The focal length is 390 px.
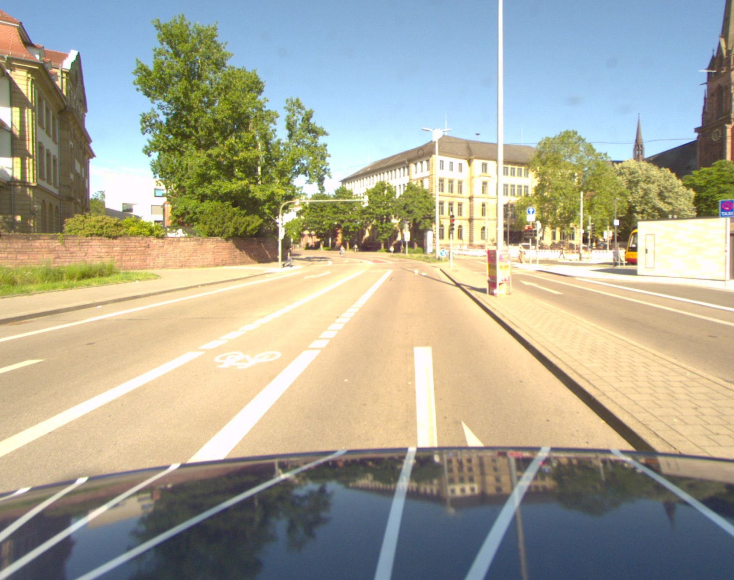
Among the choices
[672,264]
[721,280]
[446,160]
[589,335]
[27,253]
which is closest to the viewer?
[589,335]

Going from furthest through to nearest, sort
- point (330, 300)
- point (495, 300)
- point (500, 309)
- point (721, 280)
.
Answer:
point (721, 280) → point (330, 300) → point (495, 300) → point (500, 309)

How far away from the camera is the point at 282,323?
31.1 feet

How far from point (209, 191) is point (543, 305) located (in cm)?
2936

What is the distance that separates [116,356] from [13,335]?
4.10 metres

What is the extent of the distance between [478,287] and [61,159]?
46.4m

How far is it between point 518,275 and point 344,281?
9.66m

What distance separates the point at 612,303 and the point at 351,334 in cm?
787

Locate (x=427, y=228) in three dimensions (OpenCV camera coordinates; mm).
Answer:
(10808, -10705, 67009)

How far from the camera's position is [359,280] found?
19.3 m

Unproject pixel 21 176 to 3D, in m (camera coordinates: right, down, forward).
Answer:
(-25.57, -8.67, 32.30)

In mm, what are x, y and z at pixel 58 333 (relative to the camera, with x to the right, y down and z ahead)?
(-6502, 862, 9494)

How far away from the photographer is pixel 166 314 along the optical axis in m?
11.5

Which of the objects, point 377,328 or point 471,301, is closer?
point 377,328

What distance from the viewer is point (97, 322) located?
10647mm

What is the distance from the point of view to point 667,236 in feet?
56.3

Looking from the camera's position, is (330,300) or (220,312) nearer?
(220,312)

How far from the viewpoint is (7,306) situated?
12498mm

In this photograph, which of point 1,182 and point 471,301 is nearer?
point 471,301

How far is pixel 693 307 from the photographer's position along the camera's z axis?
10.0m

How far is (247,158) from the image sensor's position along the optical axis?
32.1 meters

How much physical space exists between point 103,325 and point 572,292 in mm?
13812

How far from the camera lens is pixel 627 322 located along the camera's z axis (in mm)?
7992
